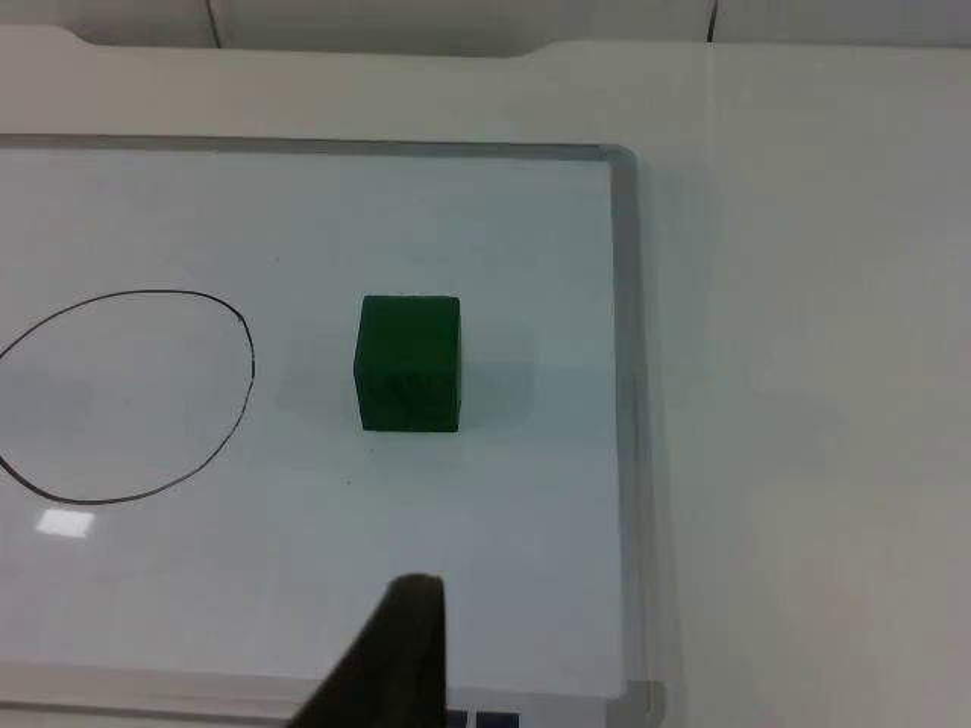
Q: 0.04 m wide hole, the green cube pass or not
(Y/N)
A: N
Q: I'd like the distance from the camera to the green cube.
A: Maybe 0.447 m.
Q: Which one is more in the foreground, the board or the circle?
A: I'd say the board.
